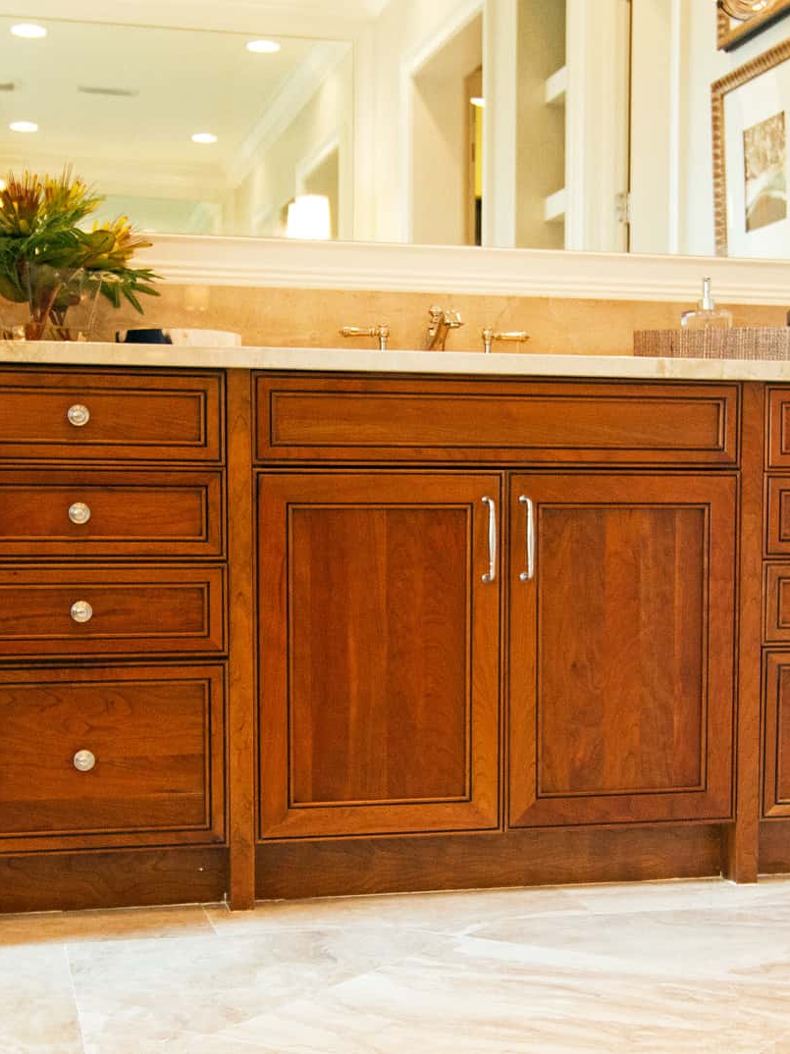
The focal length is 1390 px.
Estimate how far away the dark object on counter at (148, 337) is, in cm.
231.8
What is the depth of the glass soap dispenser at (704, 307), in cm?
271.9
